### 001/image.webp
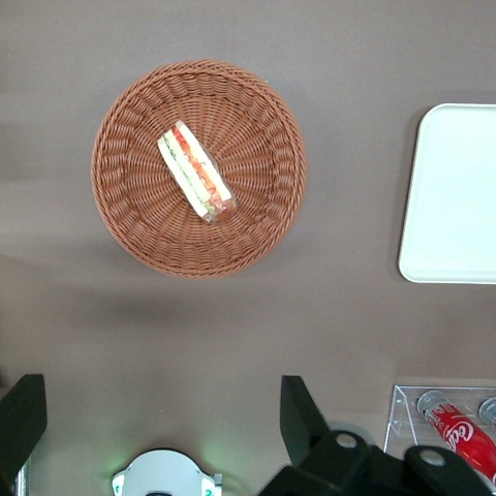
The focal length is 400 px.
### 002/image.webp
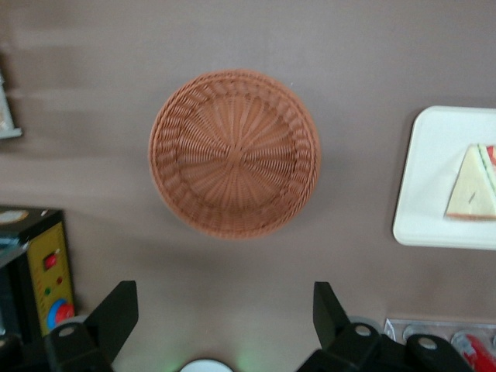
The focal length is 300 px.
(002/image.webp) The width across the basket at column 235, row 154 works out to 29 cm.
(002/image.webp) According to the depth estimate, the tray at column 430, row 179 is 56 cm from the camera.
